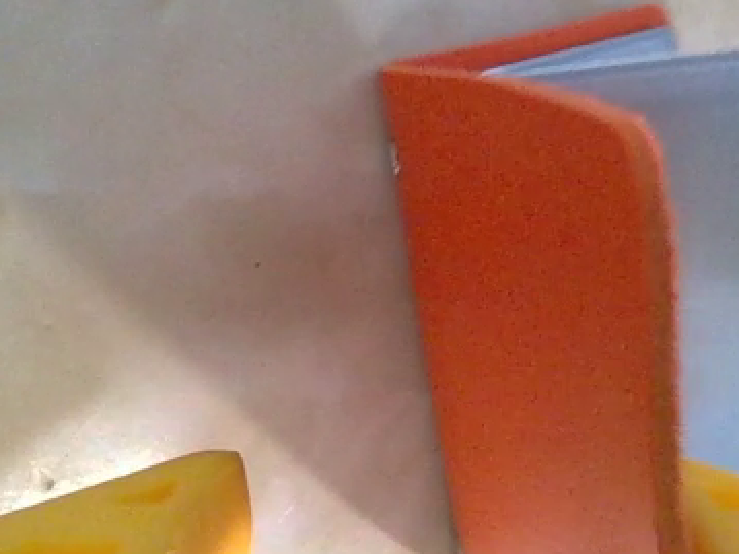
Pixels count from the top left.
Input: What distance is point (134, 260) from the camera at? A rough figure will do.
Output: 11 cm.
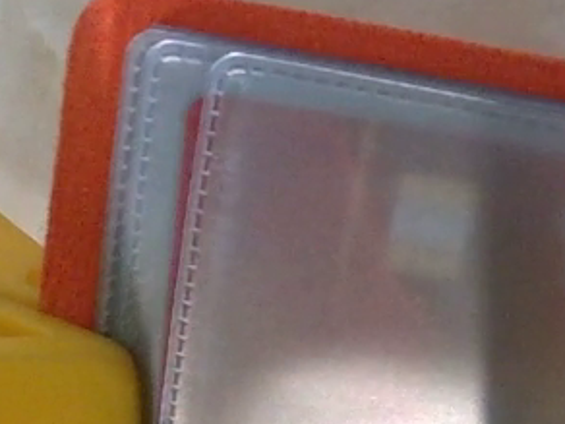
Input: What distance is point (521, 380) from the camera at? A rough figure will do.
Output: 8 cm.
